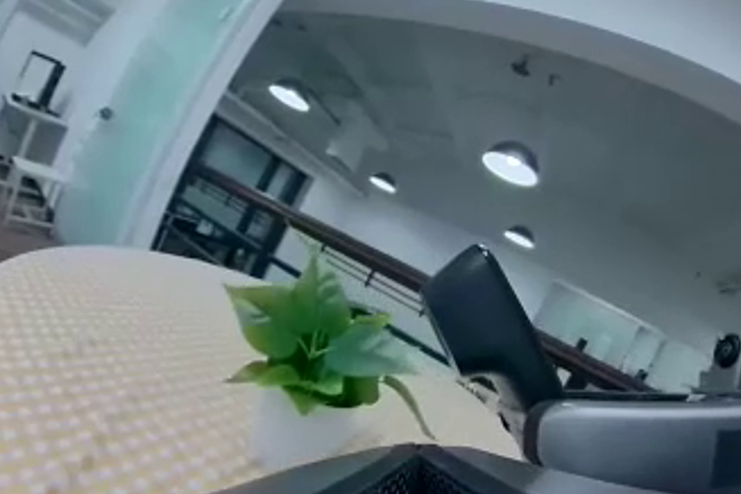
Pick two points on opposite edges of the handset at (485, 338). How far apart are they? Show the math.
Real span ≈ 3.1 cm
Edge pixels: (451, 357), (527, 316)
Span in pixels = sqrt((527 - 451)^2 + (357 - 316)^2) = 86 px
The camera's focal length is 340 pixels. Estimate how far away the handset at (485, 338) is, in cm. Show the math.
Depth = focal length * real span / span in pixels = 340 * 3.1 / 86 = 12.3 cm
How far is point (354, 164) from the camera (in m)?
4.962
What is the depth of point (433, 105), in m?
4.591
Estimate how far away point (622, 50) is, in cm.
108.7
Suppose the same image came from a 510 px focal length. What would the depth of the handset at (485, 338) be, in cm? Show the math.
Depth = focal length * real span / span in pixels = 510 * 3.1 / 86 = 18.4 cm
